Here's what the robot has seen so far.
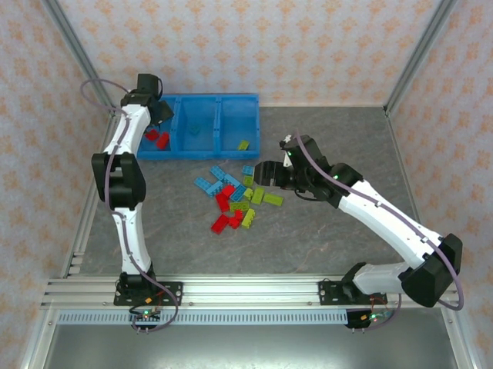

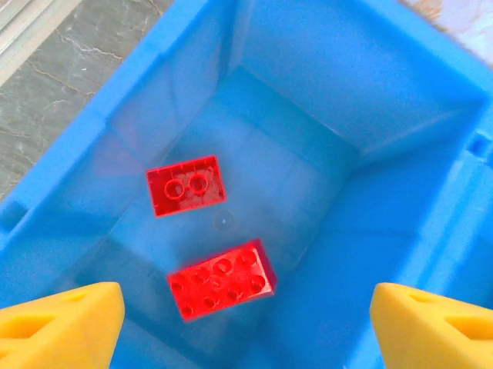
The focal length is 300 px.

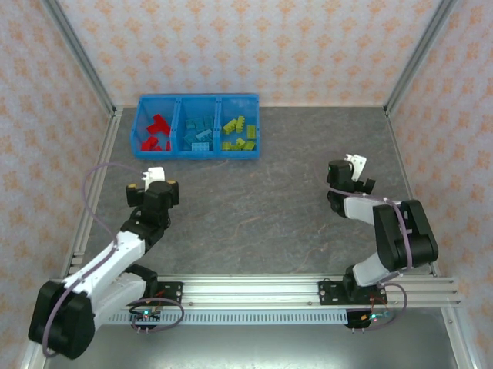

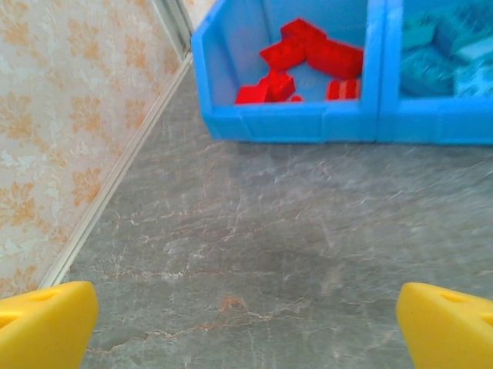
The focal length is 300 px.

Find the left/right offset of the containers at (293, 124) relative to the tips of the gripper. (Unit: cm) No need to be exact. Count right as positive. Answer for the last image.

4

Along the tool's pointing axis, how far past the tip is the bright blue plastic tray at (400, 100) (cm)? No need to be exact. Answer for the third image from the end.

11

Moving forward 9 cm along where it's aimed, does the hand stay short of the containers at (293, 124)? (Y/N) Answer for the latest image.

Y.

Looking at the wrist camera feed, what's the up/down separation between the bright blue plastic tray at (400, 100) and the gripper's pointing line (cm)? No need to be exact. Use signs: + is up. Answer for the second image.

4

